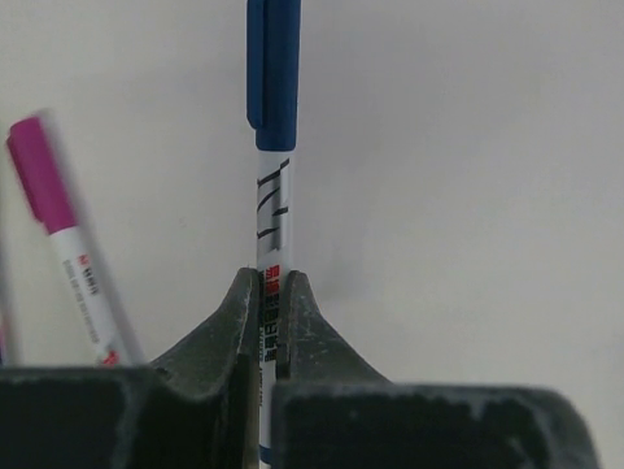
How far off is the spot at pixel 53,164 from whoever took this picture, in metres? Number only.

0.180

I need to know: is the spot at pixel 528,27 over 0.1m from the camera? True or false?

true

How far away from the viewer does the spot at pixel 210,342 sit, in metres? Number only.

0.092

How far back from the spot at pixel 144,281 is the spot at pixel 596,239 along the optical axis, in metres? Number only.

0.065

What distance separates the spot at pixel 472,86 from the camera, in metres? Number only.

0.242

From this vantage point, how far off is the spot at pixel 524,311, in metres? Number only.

0.239

